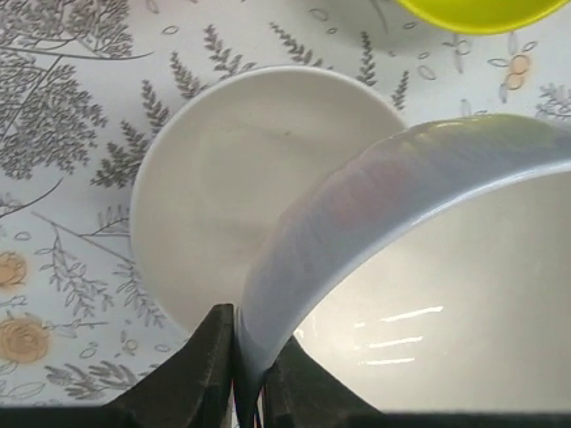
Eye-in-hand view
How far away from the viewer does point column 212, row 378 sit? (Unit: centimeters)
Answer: 8.9 cm.
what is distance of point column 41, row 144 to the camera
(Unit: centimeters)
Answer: 23.2 cm.
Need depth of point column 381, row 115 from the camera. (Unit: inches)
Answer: 7.7 in.
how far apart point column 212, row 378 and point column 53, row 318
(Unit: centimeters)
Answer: 19.7 cm.
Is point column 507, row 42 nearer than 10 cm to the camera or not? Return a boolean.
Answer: False
